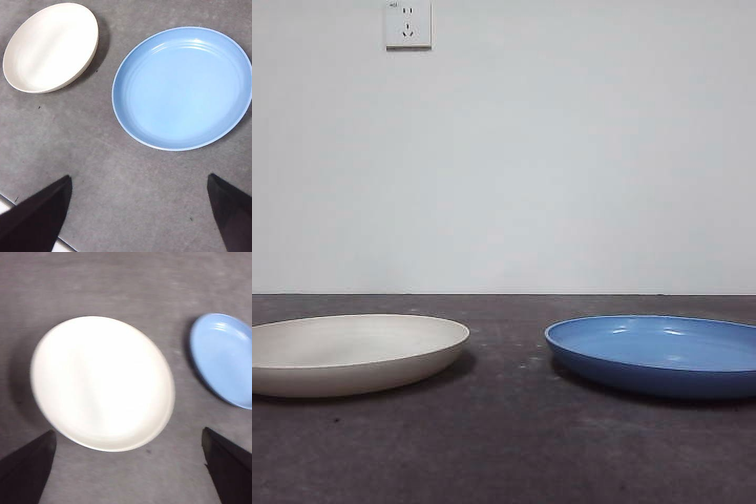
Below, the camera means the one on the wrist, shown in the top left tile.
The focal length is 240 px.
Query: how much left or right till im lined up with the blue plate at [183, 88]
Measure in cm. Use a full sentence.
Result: The lateral shift required before the jaws line up with the blue plate at [183, 88] is 6.6 centimeters right.
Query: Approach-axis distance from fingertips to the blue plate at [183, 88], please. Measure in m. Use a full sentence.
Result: The approach-axis offset between the TCP and the blue plate at [183, 88] is 0.249 meters.
